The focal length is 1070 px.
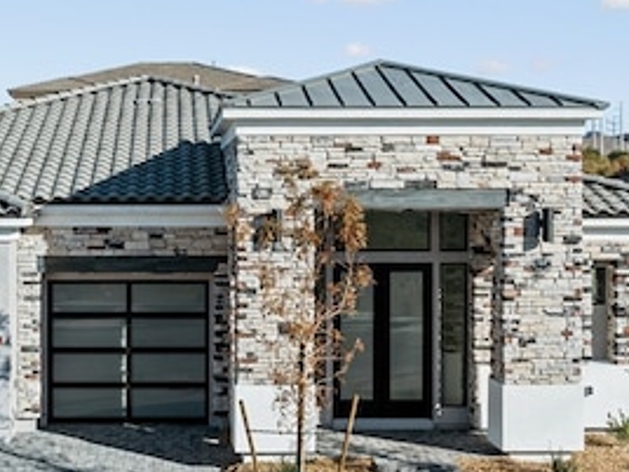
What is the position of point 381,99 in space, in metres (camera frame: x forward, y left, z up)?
(16.96, -1.03, 2.13)

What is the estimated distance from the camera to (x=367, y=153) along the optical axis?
16.8 meters

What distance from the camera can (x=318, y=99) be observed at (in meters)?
16.9

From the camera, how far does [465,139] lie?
56.0 feet

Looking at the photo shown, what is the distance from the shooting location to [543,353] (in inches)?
685

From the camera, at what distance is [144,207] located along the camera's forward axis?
1835 cm

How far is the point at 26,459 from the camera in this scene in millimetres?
16792

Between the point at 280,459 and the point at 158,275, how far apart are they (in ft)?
13.3

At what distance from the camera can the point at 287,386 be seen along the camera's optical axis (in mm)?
16103

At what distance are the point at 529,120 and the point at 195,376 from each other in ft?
24.0

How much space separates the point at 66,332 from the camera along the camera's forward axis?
19.1 meters

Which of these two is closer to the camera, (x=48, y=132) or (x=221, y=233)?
(x=221, y=233)

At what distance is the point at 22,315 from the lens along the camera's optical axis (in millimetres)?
18353

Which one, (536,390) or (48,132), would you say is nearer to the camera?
(536,390)

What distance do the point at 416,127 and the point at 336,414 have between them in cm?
521

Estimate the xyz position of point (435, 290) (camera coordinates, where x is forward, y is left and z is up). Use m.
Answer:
(18.87, -2.01, -0.90)

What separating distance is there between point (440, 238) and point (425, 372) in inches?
91.2

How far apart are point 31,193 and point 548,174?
868 cm

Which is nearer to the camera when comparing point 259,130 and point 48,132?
point 259,130

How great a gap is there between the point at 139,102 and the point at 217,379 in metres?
7.84

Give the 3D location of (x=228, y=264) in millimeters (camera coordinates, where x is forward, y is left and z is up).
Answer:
(18268, 1456, -477)
